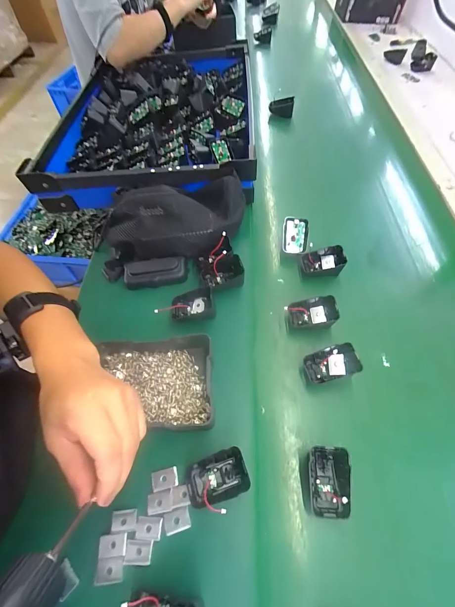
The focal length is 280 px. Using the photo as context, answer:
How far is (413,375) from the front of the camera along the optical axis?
0.43 metres

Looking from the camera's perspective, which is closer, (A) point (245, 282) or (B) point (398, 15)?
(A) point (245, 282)

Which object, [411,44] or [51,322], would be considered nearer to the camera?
[51,322]

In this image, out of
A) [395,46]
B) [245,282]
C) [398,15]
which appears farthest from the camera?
[398,15]

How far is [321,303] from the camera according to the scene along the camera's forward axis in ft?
1.40

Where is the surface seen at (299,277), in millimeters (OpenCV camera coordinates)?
(124, -45, 486)

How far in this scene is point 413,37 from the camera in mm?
1025

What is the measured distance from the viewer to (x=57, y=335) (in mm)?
295

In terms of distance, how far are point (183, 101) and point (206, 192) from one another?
1.273ft

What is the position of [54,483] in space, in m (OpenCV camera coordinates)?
(-0.195, 0.202, 0.320)

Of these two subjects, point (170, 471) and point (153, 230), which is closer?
point (170, 471)

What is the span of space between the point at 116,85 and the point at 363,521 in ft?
3.52

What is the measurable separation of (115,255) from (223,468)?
1.225 feet

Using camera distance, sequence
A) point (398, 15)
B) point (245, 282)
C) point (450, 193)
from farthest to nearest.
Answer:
1. point (398, 15)
2. point (450, 193)
3. point (245, 282)

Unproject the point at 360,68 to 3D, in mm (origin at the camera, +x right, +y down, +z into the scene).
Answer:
(447, -789, 952)

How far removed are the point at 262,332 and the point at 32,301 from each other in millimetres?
304

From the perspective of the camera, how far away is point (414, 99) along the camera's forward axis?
87.3 cm

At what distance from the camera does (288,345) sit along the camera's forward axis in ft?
1.42

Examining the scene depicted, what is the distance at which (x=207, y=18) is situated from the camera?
0.88 m

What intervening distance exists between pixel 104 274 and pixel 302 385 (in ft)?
1.25

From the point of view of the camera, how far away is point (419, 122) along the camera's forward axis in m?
0.92

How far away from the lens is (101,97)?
2.499 ft

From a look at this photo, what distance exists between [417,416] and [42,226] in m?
1.08
